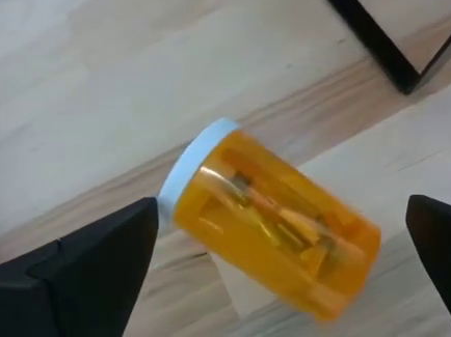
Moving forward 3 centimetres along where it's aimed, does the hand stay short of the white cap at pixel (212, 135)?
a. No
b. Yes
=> a
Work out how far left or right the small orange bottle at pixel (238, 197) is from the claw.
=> 1.4 centimetres left
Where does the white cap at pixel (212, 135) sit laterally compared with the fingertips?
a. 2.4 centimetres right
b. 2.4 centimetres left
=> b
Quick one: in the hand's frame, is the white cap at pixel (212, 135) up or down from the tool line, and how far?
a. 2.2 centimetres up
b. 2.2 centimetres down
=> a
